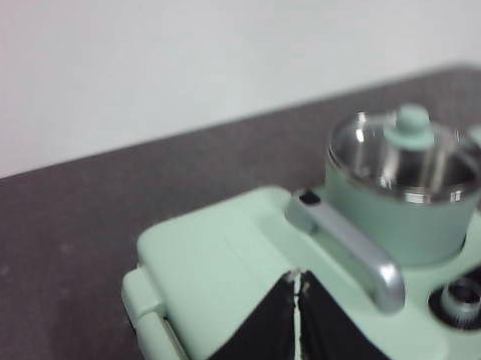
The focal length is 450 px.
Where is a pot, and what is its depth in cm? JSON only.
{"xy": [403, 193], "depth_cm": 39.5}
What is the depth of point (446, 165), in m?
0.489
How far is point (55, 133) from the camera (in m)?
0.652
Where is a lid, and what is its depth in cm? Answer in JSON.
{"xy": [450, 157], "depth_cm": 48.6}
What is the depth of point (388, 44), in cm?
94.2
